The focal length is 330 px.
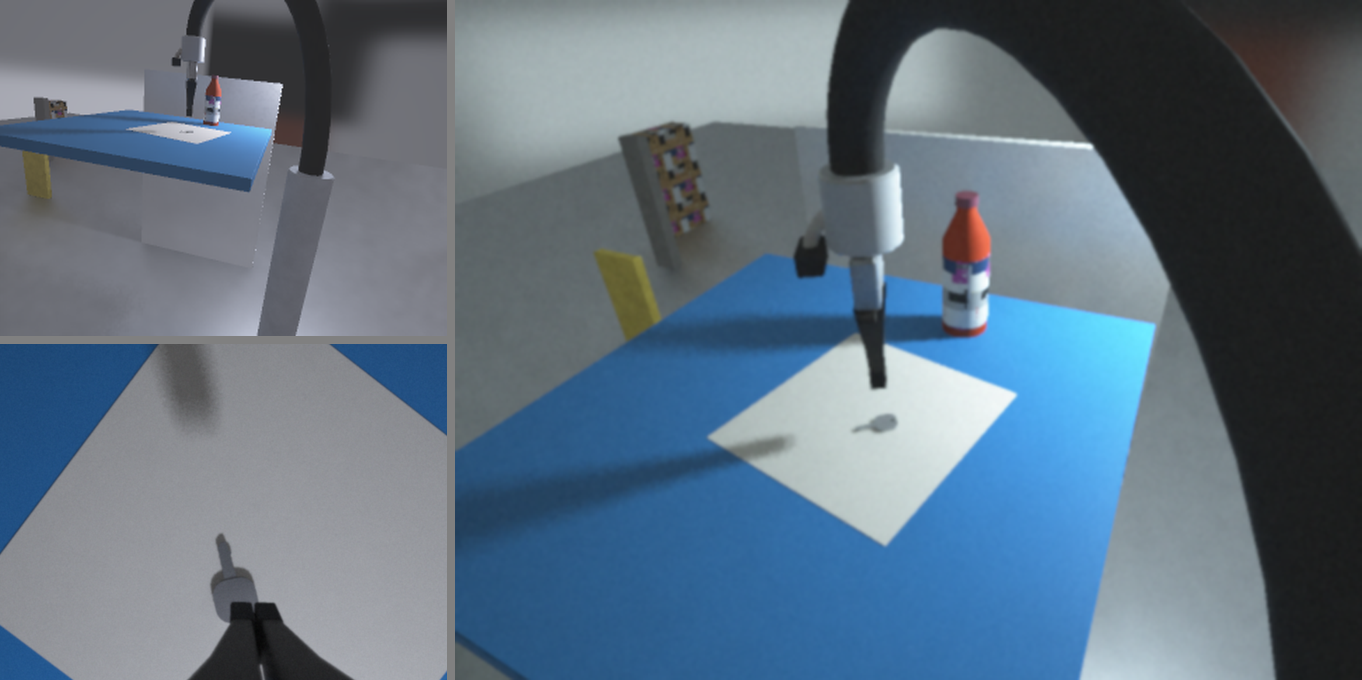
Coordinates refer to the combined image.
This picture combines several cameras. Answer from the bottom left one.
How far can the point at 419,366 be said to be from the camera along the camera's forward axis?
0.656 ft

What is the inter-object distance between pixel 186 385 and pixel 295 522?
10.8cm

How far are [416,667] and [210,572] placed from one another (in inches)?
5.58

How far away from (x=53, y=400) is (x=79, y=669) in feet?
0.549

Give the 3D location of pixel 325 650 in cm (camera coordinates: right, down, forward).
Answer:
(6.4, 8.7, 20.3)

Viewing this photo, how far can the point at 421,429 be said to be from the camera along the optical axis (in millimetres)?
200

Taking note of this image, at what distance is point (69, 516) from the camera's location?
205 millimetres

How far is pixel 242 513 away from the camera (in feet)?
0.666

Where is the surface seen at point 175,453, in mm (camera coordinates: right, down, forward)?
(-29, -36, 203)

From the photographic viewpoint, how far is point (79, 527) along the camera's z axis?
0.673ft

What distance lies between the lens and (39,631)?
207mm

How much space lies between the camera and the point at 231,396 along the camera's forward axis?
0.202m

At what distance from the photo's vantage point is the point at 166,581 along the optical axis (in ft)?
0.671

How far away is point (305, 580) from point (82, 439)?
6.42 inches
